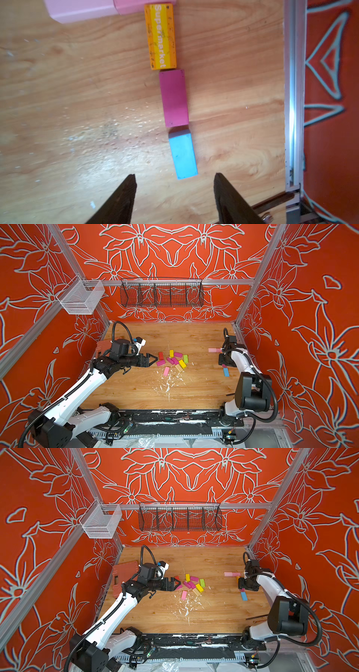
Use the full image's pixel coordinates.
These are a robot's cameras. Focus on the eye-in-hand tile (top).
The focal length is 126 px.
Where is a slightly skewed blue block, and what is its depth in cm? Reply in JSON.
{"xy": [183, 156], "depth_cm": 16.1}
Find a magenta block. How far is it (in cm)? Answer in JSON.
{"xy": [174, 98], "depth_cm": 14.5}
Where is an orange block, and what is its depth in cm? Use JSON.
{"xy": [161, 36], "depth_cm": 13.2}
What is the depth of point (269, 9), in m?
0.155
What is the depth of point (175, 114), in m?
0.149
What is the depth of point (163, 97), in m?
0.144
